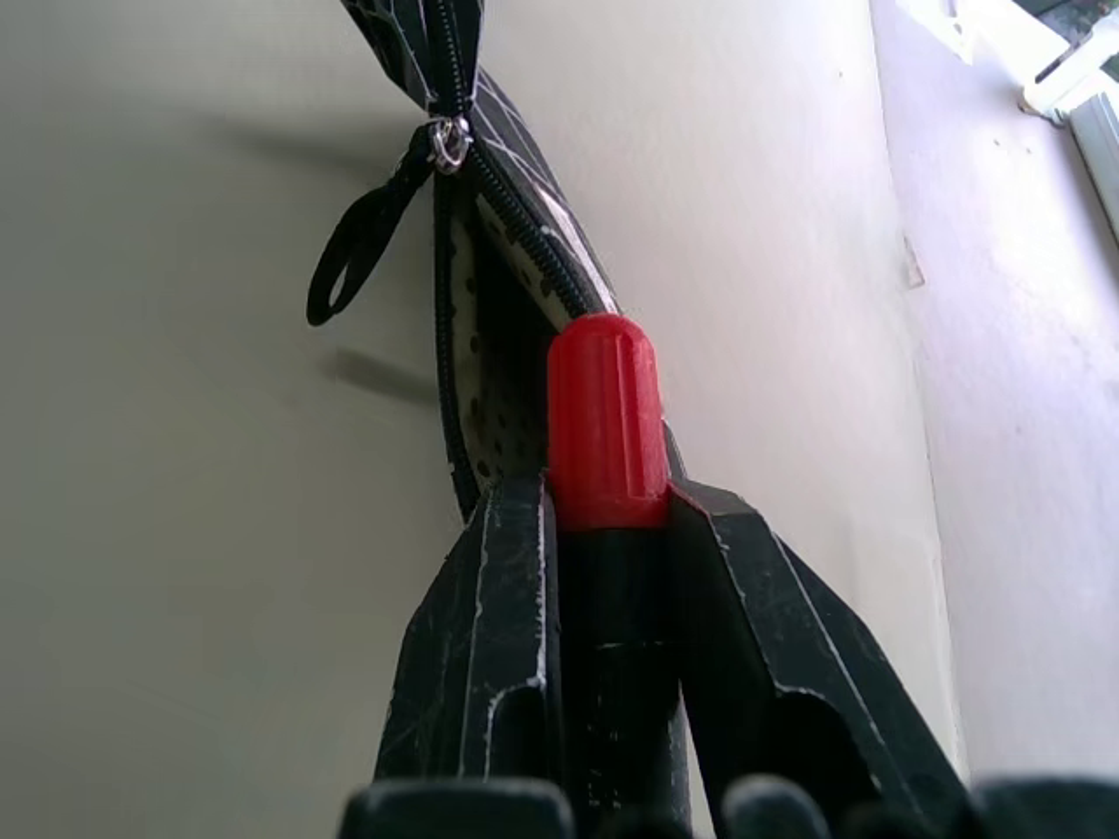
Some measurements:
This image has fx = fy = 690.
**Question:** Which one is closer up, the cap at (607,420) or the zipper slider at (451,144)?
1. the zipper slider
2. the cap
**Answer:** 2

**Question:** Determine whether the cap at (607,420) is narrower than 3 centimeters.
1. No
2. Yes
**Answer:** 2

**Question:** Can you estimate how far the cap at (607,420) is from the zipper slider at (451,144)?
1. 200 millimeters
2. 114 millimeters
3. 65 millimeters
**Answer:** 3

